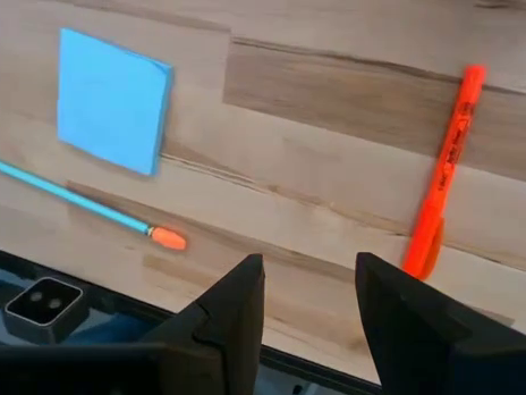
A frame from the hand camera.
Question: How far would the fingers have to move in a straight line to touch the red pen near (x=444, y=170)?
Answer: 13.4 cm

